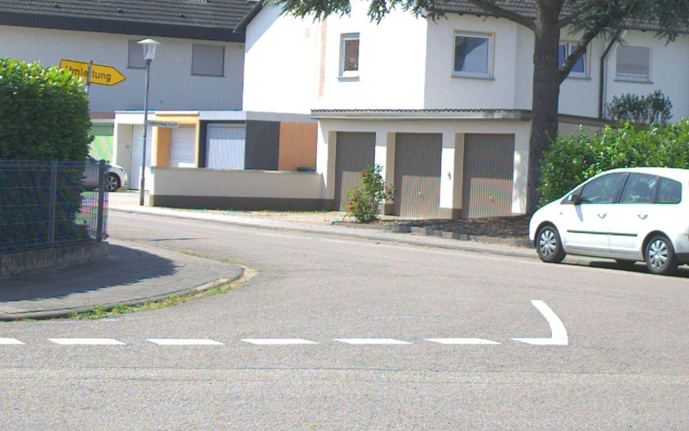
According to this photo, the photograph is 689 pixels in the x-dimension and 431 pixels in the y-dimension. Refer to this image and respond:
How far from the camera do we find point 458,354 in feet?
47.9

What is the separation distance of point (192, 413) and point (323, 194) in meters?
43.0

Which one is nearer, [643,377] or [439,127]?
[643,377]

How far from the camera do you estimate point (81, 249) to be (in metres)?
24.1

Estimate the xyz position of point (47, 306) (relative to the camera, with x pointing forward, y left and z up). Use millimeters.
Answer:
(18514, 2784, -849)

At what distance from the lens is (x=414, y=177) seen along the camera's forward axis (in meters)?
51.0

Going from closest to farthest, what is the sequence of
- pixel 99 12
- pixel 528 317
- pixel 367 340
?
pixel 367 340, pixel 528 317, pixel 99 12

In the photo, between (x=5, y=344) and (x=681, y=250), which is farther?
(x=681, y=250)

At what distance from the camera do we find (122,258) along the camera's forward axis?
2530 cm

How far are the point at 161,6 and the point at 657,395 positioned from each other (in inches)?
2624

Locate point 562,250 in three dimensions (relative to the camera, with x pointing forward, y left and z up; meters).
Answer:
(31.92, -3.49, -0.55)

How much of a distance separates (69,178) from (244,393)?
12635 millimetres

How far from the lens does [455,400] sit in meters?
11.5

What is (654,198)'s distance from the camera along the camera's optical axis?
3042 cm

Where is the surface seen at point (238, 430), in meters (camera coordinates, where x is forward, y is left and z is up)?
(9.83, 0.52, -1.05)

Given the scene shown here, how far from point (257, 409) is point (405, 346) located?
423 centimetres

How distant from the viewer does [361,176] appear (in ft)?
174

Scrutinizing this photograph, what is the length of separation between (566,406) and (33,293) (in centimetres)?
930

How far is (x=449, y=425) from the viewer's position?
10.3 meters

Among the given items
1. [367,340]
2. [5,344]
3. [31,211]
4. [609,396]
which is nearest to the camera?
[609,396]

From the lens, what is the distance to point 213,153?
197 ft

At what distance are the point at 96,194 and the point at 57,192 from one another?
1158 millimetres

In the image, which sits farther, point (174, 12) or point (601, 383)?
point (174, 12)
